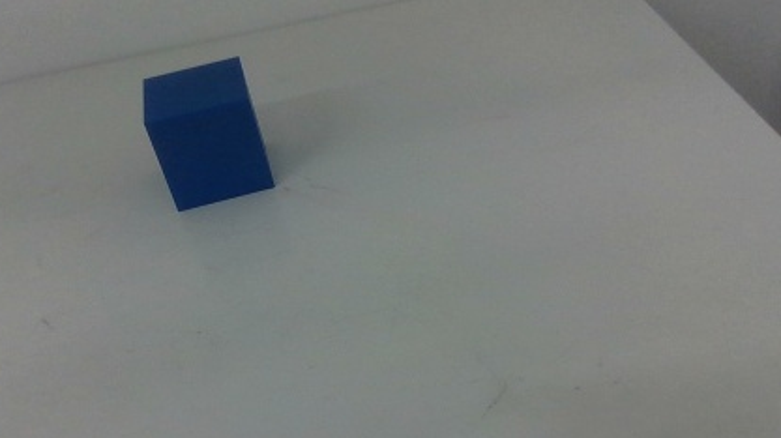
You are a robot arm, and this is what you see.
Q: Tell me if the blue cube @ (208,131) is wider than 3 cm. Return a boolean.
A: true
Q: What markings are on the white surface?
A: Faint scratches and small smudges
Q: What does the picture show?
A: A plain blue cube sits on a white surface with a few faint marks.
